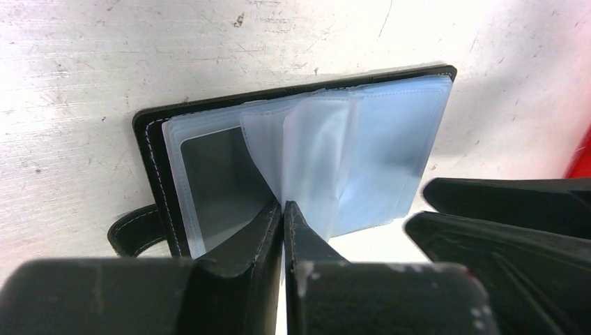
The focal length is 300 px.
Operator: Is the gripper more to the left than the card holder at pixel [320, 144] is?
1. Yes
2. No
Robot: 1
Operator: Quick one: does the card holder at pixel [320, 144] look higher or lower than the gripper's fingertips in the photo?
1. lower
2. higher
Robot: 2
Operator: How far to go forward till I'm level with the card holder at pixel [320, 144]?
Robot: 1.7cm
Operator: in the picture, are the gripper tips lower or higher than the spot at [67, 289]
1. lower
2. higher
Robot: 2
